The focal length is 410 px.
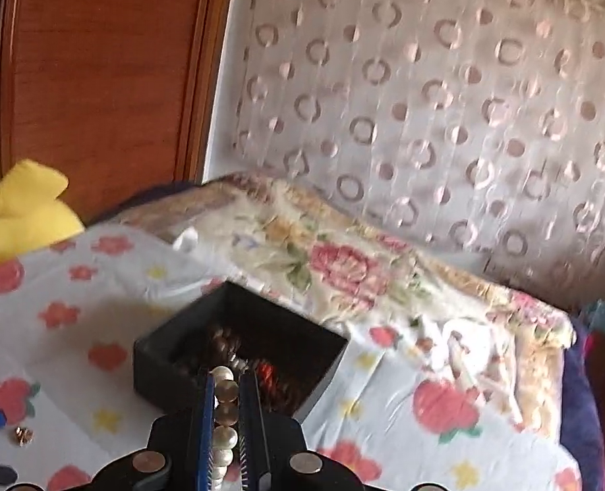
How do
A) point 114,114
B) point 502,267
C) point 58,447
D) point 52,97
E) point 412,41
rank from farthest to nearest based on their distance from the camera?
point 502,267, point 412,41, point 114,114, point 52,97, point 58,447

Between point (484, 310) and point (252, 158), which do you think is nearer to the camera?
point (484, 310)

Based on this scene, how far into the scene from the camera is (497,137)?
1797 mm

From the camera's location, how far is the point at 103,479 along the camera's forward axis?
0.062 metres

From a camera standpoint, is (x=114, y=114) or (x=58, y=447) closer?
(x=58, y=447)

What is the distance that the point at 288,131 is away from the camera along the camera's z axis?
2214mm

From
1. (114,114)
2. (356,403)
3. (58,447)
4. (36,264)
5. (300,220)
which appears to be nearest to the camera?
(58,447)

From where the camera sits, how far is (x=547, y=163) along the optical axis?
1721 mm

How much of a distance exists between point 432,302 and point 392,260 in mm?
232

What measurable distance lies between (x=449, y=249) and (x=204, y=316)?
1933mm

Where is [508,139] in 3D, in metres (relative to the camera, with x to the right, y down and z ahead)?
(1.030, -0.528, 1.776)

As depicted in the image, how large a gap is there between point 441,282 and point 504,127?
1.023 metres

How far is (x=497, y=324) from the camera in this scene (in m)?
1.117

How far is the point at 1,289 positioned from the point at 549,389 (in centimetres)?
116.0

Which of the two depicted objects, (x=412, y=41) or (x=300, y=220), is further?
(x=412, y=41)

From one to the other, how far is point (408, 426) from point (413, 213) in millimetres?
1857

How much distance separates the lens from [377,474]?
0.927 ft

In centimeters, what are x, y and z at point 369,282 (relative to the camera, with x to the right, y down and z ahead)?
(19.2, 10.3, 114.5)

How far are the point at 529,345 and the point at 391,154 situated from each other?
1.268 m

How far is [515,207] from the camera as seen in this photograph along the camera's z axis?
186.1 cm

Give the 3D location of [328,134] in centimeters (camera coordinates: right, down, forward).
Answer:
(15.3, -59.6, 213.8)

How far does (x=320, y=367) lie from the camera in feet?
1.122

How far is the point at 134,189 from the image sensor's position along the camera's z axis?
4.032ft
